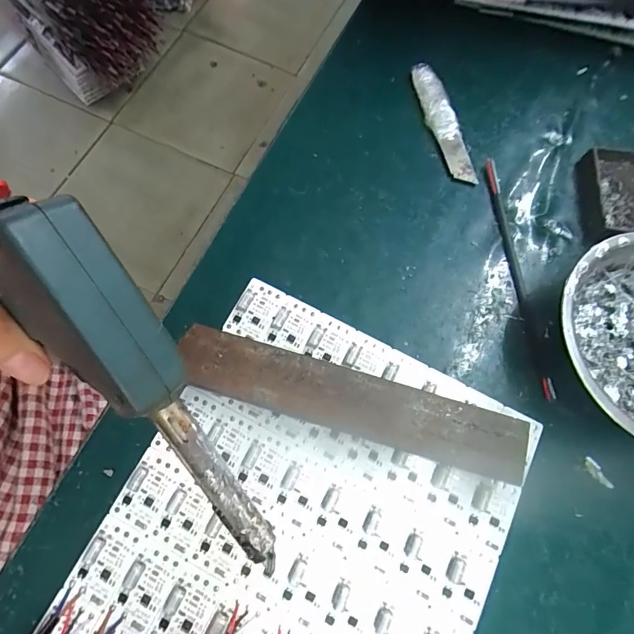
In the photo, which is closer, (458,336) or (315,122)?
(458,336)

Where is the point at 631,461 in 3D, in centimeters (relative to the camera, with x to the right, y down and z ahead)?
(18.8, 8.6, 24.1)

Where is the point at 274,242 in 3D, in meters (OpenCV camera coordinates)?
(-0.029, -0.051, 0.278)

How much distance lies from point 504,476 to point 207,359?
0.178m

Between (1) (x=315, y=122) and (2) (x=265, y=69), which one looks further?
(2) (x=265, y=69)

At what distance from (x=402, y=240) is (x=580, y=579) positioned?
0.224 m

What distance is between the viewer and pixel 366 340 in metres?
0.257

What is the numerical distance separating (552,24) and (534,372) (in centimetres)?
28.5

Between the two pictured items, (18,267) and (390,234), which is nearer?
(18,267)

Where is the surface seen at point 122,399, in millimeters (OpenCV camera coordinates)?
(-70, 30, 145)

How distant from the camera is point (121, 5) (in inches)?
42.54

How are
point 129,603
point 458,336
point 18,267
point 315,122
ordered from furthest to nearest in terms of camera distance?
point 315,122 > point 458,336 > point 129,603 > point 18,267

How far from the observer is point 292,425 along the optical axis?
24.2cm

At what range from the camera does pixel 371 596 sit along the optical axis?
21.7 cm

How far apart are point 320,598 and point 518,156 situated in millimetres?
323

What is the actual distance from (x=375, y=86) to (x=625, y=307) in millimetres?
239

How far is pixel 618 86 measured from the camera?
32.9cm

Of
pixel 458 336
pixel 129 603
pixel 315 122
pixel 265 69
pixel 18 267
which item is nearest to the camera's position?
pixel 18 267

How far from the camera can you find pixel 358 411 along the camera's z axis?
8.98 inches

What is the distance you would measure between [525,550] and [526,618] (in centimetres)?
3.3

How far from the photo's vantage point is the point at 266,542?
17.6cm

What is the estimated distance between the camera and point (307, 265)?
10.66 inches

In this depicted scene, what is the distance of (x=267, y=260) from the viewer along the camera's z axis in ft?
0.892
